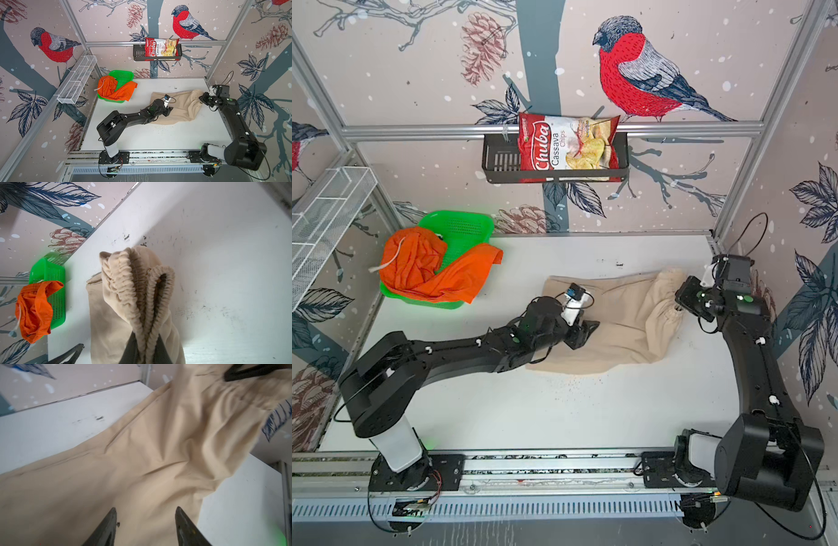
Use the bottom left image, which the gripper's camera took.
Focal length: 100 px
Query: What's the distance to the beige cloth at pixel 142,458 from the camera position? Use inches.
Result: about 10.2 inches
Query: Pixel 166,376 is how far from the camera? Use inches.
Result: about 20.9 inches
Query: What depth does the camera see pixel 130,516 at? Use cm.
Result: about 19.3 centimeters
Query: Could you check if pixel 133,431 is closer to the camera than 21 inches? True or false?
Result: true
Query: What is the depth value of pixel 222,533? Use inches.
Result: about 8.5 inches
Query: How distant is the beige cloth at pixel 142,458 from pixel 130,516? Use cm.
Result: about 12.1 centimeters
